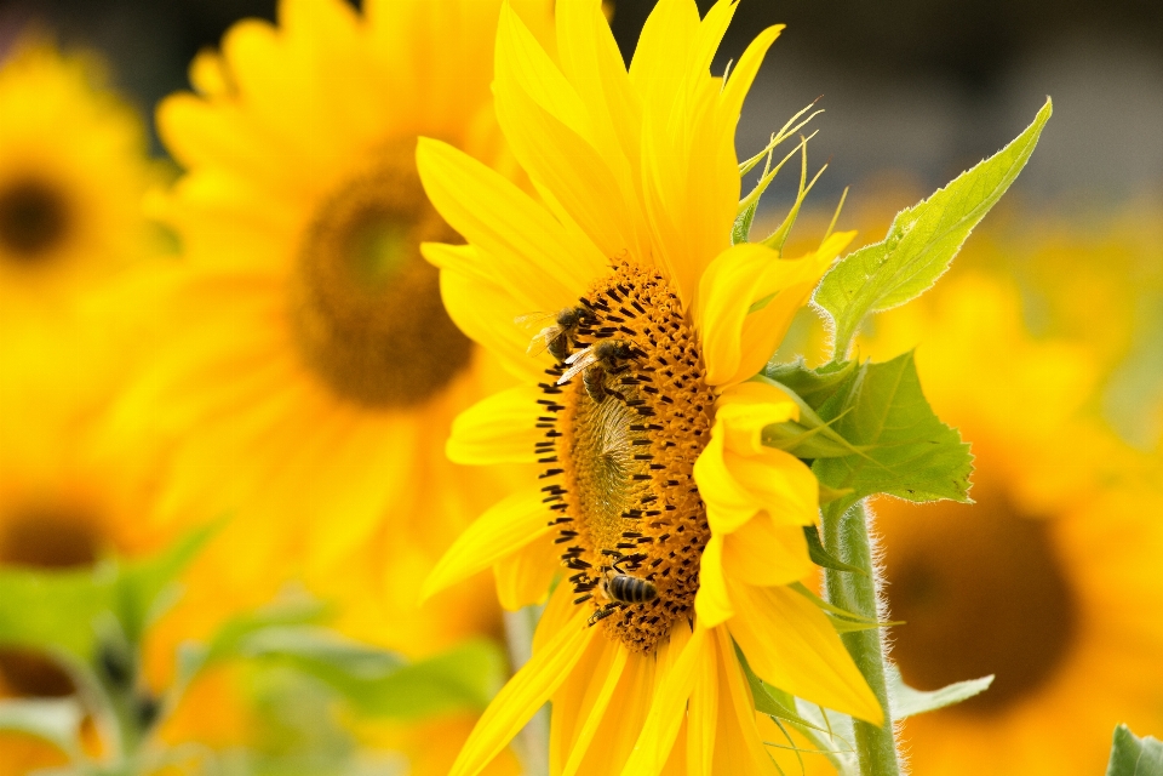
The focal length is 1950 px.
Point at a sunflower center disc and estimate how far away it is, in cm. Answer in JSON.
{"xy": [629, 457], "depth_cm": 39.1}
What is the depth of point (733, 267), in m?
0.343
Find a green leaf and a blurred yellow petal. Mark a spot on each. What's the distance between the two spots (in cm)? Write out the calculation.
Green leaf: pixel (387, 671), depth ≈ 54.9 cm
Blurred yellow petal: pixel (798, 650), depth ≈ 34.1 cm
Gap across the image ≈ 9.9 cm
Depth gap = 54.9 - 34.1 = 20.8 cm
Straight-line distance = √(gap across the image² + depth gap²) = √(9.9² + 20.8²) = 23.0 cm
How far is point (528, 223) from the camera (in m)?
0.405
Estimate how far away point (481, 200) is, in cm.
41.1
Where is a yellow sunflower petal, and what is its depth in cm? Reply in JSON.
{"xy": [565, 170], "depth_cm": 39.1}
